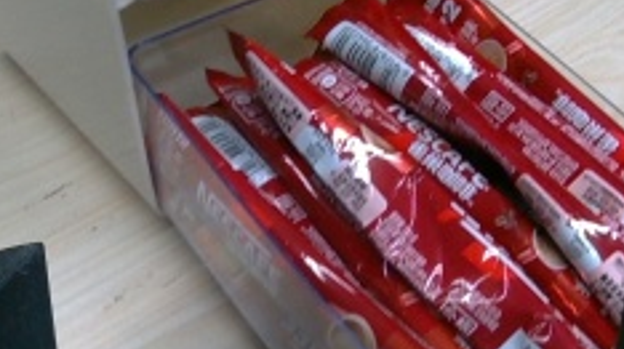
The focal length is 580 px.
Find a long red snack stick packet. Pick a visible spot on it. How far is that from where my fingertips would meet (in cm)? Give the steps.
Where the fingertips would meet: pixel (332, 262), depth ≈ 11.4 cm
Long red snack stick packet: pixel (406, 211), depth ≈ 14.8 cm
Ahead = object depth − fingertip depth = 14.8 − 11.4 = 3.4 cm
Right of the fingertips ≈ 2.2 cm
Down from the fingertips ≈ -1.1 cm
Distance = √(ahead² + right² + down²) = √(3.4² + 2.2² + (-1.1)²) = 4.2 cm
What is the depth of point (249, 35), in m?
0.188
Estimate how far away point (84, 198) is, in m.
0.236
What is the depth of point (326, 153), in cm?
15.0
